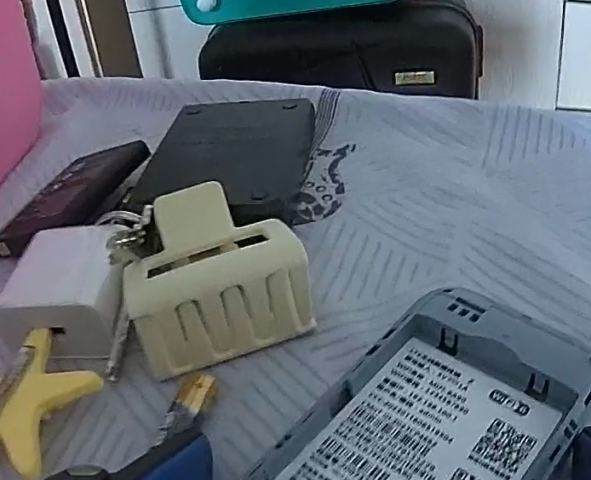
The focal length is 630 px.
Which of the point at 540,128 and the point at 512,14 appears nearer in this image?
the point at 540,128

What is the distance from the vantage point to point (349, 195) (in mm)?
246

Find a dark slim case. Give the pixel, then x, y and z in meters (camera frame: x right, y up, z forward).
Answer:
(71, 200), at (-0.088, 0.016, 0.239)

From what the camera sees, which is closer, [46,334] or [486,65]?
[46,334]

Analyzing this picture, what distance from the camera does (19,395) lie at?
0.174 metres

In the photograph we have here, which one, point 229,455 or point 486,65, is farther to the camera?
point 486,65

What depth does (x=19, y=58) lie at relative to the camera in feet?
0.990

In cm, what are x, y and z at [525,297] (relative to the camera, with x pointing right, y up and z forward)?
(7.2, -1.8, 18.9)

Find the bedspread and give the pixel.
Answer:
[568,216]

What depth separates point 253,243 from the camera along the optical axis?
0.198 metres

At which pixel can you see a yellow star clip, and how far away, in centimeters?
[18, 399], 17.3 centimeters

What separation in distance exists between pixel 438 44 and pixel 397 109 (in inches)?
19.70

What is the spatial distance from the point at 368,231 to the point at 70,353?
0.111 m

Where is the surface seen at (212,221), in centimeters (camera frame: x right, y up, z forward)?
(-2.6, 0.6, 19.9)

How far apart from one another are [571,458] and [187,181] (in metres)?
0.166

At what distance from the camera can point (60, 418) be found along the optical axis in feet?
0.580

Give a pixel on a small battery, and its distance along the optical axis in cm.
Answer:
[186, 407], 16.8 cm

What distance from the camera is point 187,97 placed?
12.73 inches

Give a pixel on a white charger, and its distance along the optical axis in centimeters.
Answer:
[58, 288], 19.1 centimeters

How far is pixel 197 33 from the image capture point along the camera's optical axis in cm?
102.5

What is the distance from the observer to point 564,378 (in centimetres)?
12.3

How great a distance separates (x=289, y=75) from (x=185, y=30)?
0.337 meters
